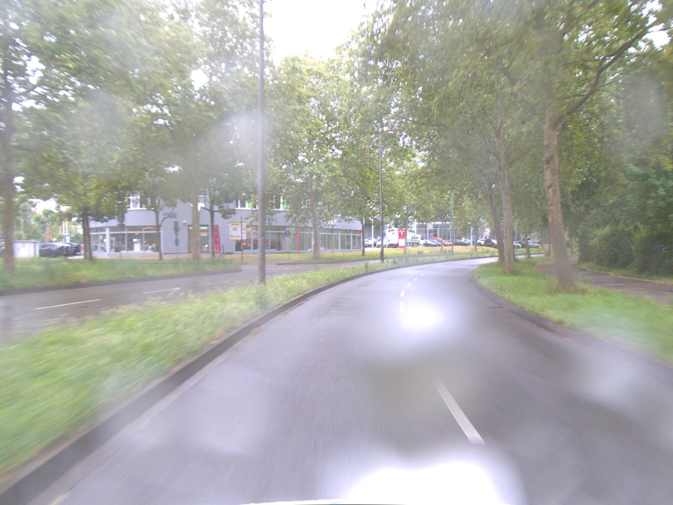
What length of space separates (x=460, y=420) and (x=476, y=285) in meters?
25.9

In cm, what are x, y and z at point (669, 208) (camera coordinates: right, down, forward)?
(1494, -186, 3023)

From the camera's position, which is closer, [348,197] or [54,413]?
[54,413]

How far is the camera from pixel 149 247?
76980 mm

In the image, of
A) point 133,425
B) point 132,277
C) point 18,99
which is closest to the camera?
point 133,425

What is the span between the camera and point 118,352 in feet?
24.2

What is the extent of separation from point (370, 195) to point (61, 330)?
70.5 m

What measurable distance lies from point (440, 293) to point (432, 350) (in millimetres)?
14813

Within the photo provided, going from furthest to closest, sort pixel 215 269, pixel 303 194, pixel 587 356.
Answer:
pixel 303 194 > pixel 215 269 > pixel 587 356

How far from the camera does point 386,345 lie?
11195 mm

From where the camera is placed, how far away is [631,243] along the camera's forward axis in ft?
131

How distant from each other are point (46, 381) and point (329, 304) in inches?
511

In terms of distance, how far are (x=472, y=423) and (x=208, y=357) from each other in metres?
4.14

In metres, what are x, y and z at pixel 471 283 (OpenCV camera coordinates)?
(6.61, 1.45, 33.22)

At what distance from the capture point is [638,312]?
1461 cm

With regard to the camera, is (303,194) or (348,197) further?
(348,197)

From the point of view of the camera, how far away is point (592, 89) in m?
20.6

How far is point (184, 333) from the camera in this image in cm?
950

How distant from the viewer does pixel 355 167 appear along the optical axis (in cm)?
6247

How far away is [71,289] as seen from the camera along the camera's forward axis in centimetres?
2361

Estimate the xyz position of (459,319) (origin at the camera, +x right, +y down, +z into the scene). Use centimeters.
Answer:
(286, 148, 1577)

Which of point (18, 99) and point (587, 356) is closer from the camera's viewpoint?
point (587, 356)

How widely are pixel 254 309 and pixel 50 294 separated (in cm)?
1040
